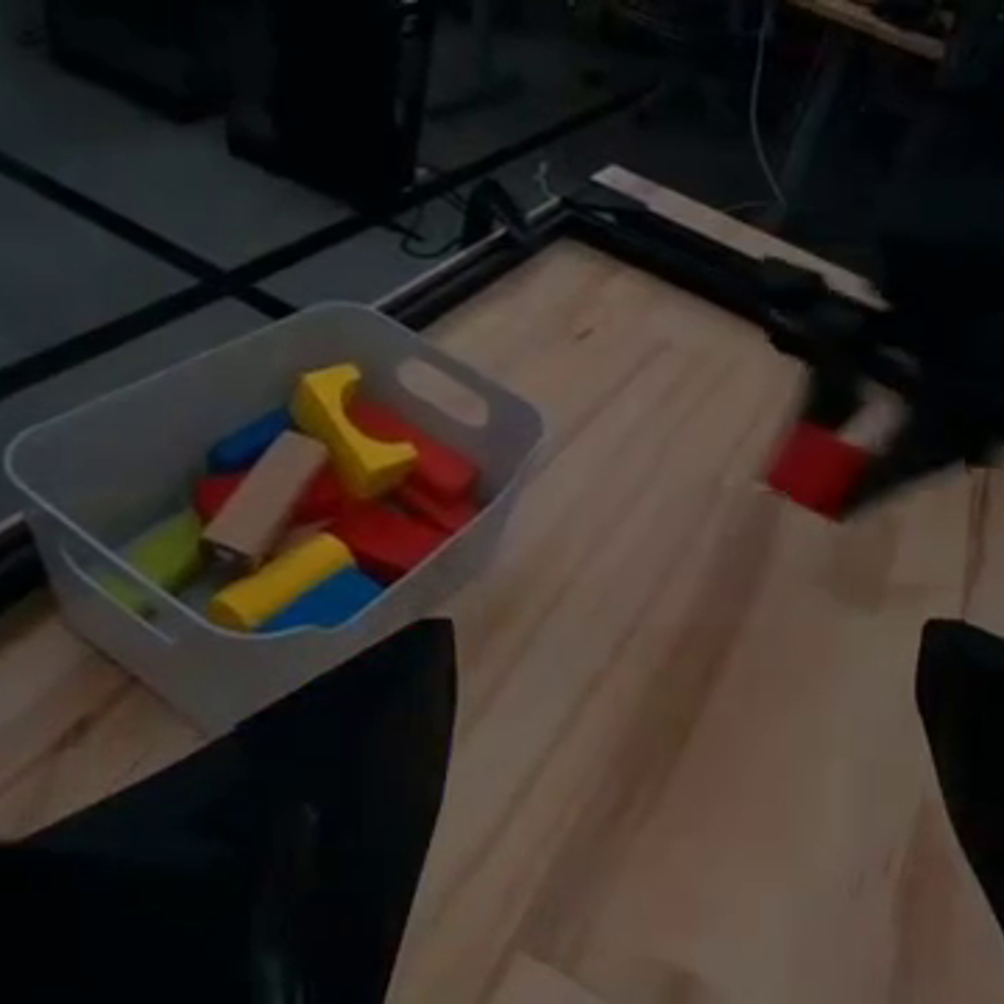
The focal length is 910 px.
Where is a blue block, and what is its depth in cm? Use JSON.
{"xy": [232, 455], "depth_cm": 42.8}
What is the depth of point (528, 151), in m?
3.099
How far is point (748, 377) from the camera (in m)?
0.679
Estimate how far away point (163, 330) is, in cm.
189.1
